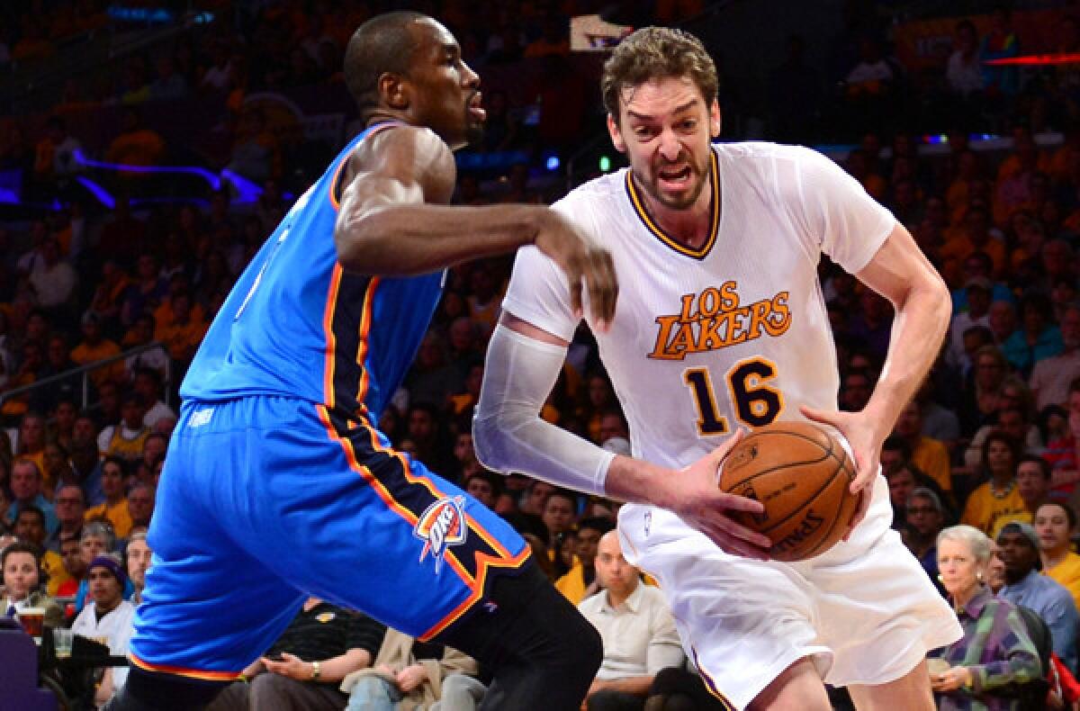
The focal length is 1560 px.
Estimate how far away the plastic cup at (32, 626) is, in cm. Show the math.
Edge pixels: (36, 608), (36, 641)
Real size: about 16.7 cm
Size in pixels = 641 - 608 = 33 px
Distance from the camera = focal length * real size / size in pixels = 1560 * 16.7 / 33 = 789.5 cm
